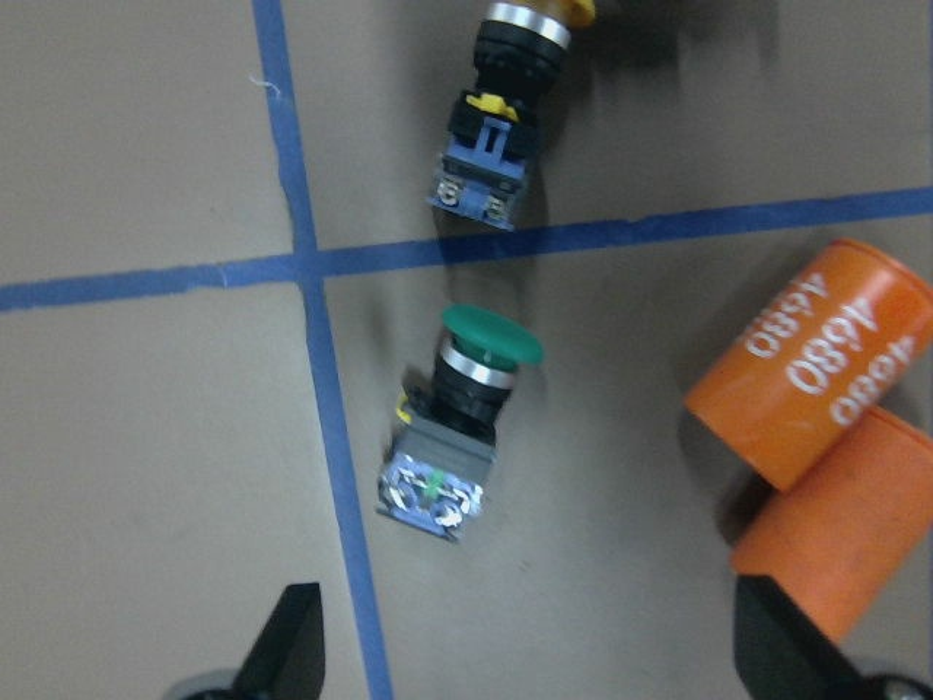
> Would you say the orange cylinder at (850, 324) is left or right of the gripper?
Right.
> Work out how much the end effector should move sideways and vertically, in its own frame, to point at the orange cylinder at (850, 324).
Right 4.5in, up 2.3in.
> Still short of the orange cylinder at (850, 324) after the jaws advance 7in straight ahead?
Nope.
